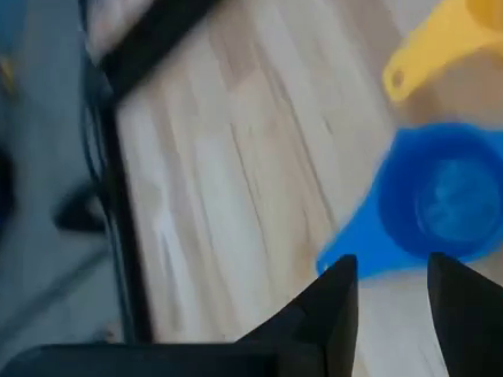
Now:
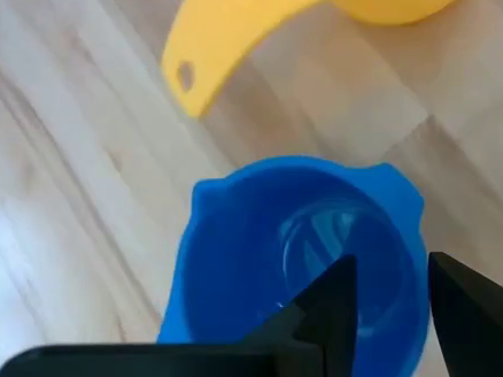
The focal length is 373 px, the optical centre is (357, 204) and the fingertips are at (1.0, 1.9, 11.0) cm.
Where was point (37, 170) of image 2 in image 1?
[278, 124]
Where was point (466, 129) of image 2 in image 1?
out of view
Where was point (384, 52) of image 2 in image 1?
out of view
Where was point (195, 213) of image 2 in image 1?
[395, 145]
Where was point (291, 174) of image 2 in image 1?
[451, 133]
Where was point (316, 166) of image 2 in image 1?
[465, 131]
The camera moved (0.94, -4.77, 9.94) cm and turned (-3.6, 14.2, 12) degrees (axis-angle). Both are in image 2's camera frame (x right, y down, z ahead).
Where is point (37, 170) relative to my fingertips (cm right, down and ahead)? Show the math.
Match in image 1: (278, 124)
Lens distortion: small
Without the rotation = (278, 124) rotated by (3.6, -14.2, -12) degrees = (152, 121)
Parallax in x = 152 - 37 = 115 px
Pixels from centre = 152 - 357 = -205 px
Depth = (focal length * move right - pixels from centre * move ahead) / parallax = (373 * 0.94 - (-205) * 9.94) / 115 = (350.62 - (-2037.7)) / 115 = 2388.32 / 115 = 20.8 cm
Right of the camera: about -18.1 cm
Down from the camera: about -1.9 cm
Offset = (right, down, depth) - fingertips = (-18.1, -1.9, 20.8) - (1.0, 1.9, 11.0) = (-19.1, -3.8, 9.8) cm
Is that point where the fingertips would close? no
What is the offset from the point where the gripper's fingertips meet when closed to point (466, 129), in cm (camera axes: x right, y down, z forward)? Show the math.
Match in image 1: out of view, so can't triangulate
Depth by eye: about 13.6 cm
Right of the camera = (x - centre x) * depth / focal length = (466 - 357) * 13.6 / 373 = 4.0 cm
Down from the camera = (y - centre y) * depth / focal length = (129 - 204) * 13.6 / 373 = -2.7 cm
Offset = (right, down, depth) - fingertips = (4.0, -2.7, 13.6) - (1.0, 1.9, 11.0) = (3.0, -4.6, 2.6) cm
Is that point where the fingertips would close? no
